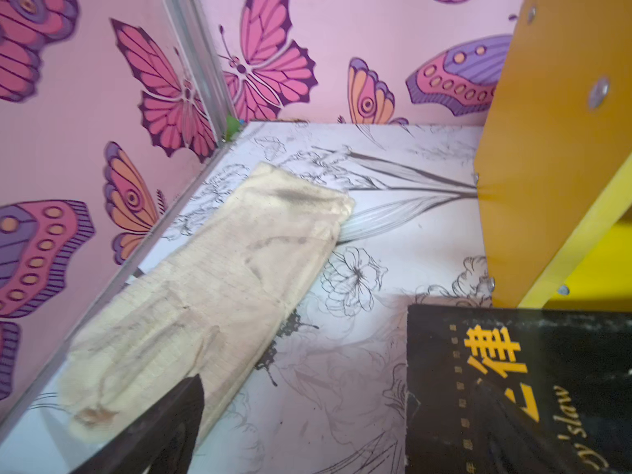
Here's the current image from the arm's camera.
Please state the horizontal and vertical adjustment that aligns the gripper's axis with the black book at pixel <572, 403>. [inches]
4.4 right; 1.3 down

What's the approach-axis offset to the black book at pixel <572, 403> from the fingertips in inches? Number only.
0.7

